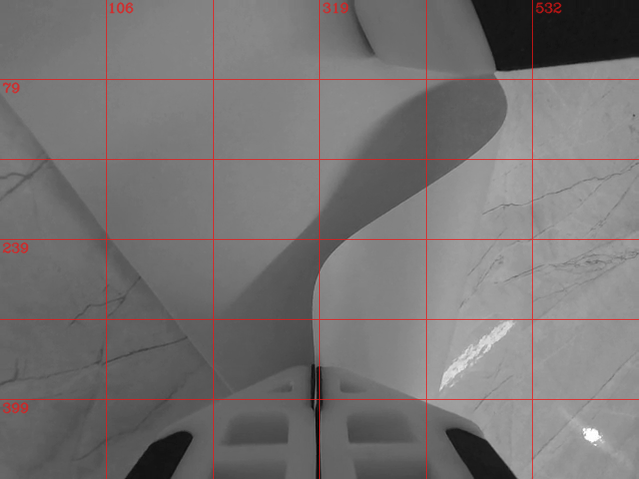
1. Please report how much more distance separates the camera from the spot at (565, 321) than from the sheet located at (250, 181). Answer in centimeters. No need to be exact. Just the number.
5
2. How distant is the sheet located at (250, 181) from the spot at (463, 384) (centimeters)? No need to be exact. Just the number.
9
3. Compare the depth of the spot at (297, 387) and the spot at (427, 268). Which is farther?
spot at (427, 268)
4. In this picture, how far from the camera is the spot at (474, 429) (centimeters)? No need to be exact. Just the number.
6
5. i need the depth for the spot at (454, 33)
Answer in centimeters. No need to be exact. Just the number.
6
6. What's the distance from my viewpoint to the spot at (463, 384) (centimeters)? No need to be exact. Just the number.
12
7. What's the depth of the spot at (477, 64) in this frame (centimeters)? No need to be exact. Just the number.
6
